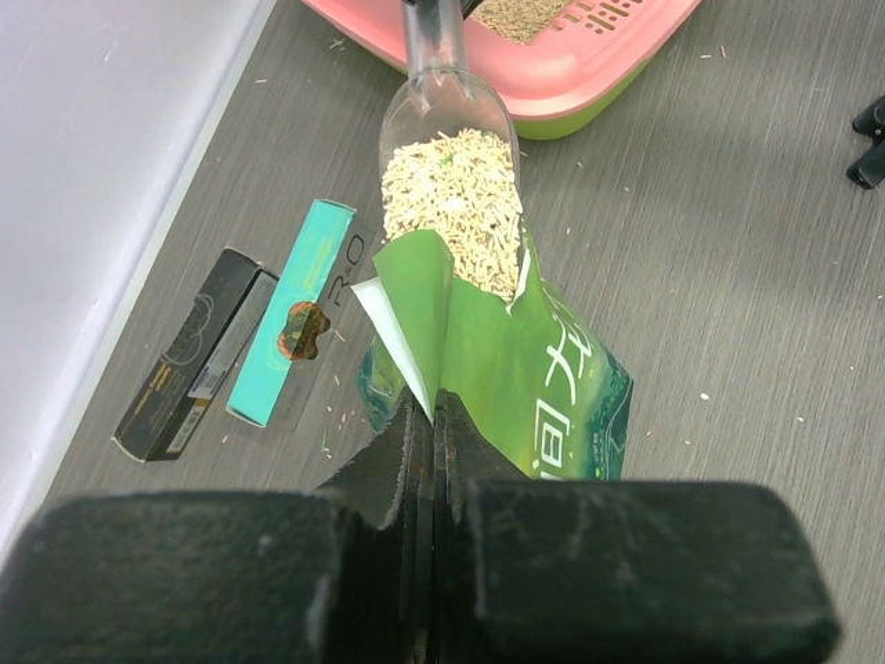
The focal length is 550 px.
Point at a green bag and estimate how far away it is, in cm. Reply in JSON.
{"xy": [542, 388], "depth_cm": 22.6}
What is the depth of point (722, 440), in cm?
37.8
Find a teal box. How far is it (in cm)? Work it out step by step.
Location: (329, 249)
Edges: (255, 425), (348, 208)
Size in pixels = √((348 − 255)² + (425 − 208)²) = 236 px
Physical size ≈ 18.7 cm
Depth = focal length × physical size / size in pixels = 550 × 18.7 / 236 = 43.6 cm
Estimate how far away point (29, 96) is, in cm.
43.3
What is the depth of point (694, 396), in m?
0.389
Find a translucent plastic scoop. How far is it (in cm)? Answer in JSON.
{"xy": [447, 100], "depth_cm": 22.1}
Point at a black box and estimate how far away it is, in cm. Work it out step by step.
Location: (155, 429)
Edges: (137, 460), (255, 263)
Size in pixels = √((255 − 137)² + (460 − 263)²) = 230 px
Physical size ≈ 18.6 cm
Depth = focal length × physical size / size in pixels = 550 × 18.6 / 230 = 44.5 cm
